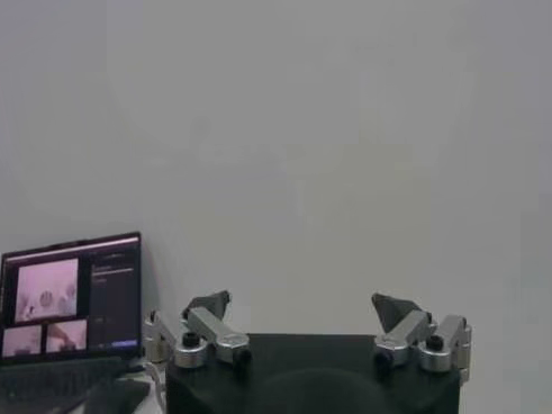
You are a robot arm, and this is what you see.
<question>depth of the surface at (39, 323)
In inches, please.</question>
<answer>Close to 30.6 in.</answer>
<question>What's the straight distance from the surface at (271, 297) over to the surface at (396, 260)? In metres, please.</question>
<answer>They're about 0.252 m apart.</answer>
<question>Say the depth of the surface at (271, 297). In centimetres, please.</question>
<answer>Depth: 73.4 cm.</answer>
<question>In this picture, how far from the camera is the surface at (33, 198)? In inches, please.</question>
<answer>About 34.3 in.</answer>
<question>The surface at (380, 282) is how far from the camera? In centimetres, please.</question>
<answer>The depth is 69.0 cm.</answer>
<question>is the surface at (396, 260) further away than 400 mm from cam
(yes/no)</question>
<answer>yes</answer>
